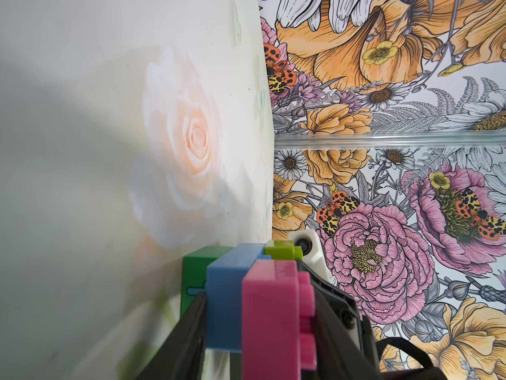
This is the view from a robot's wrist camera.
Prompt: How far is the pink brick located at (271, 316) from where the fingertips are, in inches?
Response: 1.3

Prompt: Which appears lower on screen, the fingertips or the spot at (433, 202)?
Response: the fingertips

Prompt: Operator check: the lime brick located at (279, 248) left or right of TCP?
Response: right

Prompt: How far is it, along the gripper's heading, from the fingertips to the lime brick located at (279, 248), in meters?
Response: 0.049

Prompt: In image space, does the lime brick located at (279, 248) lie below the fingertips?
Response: no

